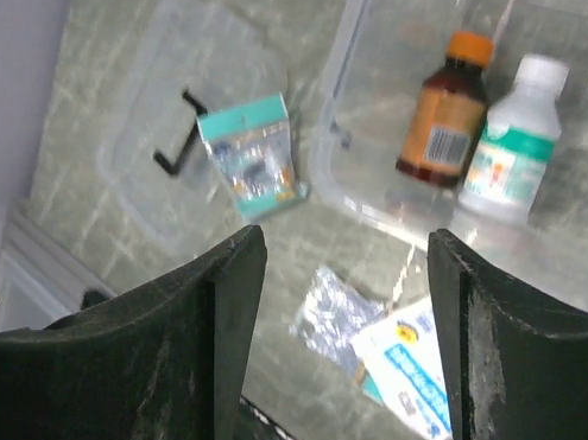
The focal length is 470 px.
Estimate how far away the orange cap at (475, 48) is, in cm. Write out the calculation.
Physical size ≈ 2.6 cm
Opposite edges: (451, 41), (491, 53)
Size in pixels = √((491 − 451)² + (53 − 41)²) = 42 px
Distance = focal length × physical size ÷ size in pixels = 470 × 2.6 ÷ 42 = 29.1 cm
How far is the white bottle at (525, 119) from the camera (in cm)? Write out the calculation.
Physical size ≈ 10.0 cm
Opposite edges: (492, 216), (547, 57)
Size in pixels = √((547 − 492)² + (216 − 57)²) = 168 px
Distance = focal length × physical size ÷ size in pixels = 470 × 10.0 ÷ 168 = 28.0 cm
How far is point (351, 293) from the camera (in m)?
0.367
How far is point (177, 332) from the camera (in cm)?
8.3
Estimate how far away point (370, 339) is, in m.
0.351
